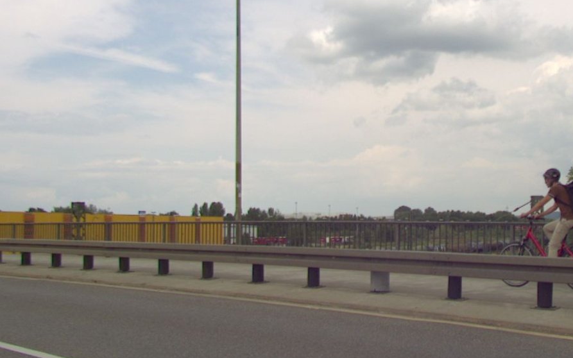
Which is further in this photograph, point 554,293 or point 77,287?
point 77,287

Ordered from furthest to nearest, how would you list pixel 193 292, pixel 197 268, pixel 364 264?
pixel 197 268 → pixel 193 292 → pixel 364 264

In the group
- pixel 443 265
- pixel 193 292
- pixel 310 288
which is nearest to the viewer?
pixel 443 265

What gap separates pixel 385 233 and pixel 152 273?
4.93 metres

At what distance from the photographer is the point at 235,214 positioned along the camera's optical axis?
16.2 meters

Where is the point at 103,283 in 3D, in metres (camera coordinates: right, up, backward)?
(-3.45, -1.96, -12.91)

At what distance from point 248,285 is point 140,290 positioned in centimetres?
206

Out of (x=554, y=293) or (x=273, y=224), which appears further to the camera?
(x=273, y=224)

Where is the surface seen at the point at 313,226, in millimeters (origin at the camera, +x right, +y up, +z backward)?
(626, -1022, -14024)

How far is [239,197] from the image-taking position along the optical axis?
1618cm

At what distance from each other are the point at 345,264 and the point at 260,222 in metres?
5.79

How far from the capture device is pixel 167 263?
13.2 metres

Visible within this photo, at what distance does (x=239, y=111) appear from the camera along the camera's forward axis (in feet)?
53.7

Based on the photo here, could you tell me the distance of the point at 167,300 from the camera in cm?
1033

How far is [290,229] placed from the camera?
14547mm

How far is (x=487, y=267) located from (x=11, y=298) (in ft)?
25.9

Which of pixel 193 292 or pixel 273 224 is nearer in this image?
pixel 193 292

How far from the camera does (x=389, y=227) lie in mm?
12530

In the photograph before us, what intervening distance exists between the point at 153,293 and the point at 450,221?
540 centimetres

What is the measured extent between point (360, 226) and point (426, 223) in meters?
1.65

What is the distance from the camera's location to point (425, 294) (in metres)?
8.98

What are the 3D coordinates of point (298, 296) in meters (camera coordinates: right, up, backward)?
(0.20, -1.74, -9.75)

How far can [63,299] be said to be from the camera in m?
11.0
